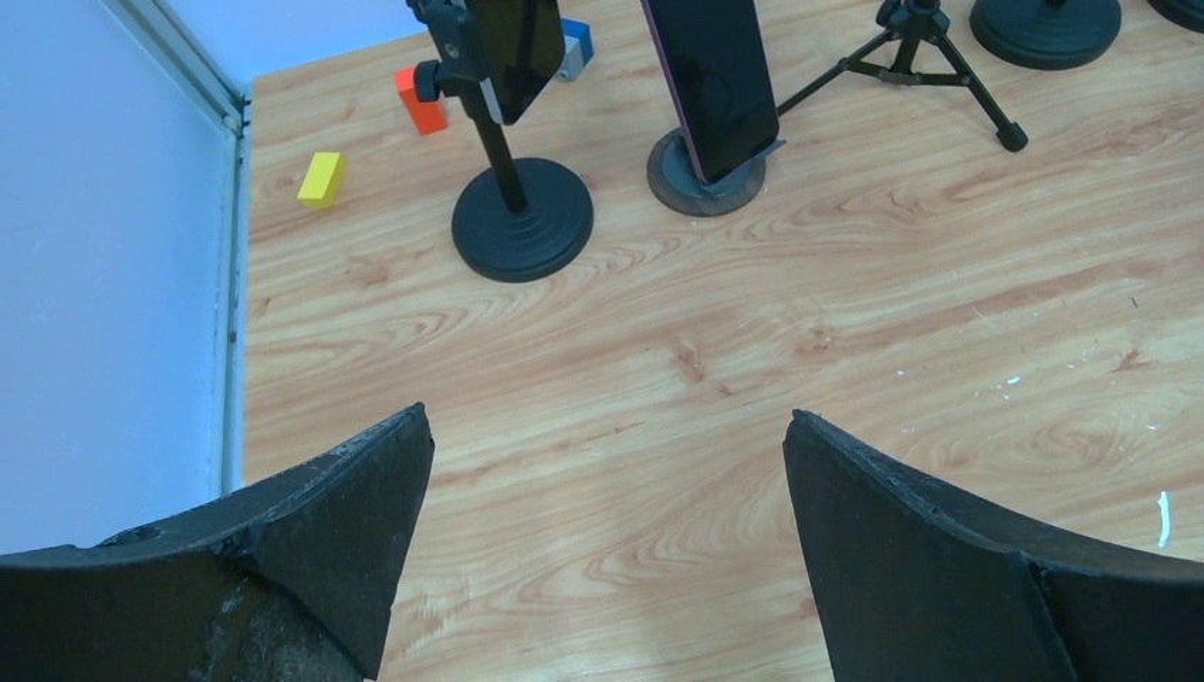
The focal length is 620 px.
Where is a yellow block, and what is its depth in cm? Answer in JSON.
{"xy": [323, 176], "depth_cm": 51.9}
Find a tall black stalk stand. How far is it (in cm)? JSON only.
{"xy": [520, 219], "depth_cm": 47.0}
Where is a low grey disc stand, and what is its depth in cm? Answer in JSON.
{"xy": [704, 203], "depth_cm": 47.2}
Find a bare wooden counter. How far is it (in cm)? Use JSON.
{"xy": [639, 370], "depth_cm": 42.8}
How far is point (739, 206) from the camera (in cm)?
47.3
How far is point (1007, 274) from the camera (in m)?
0.428
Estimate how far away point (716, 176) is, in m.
0.432
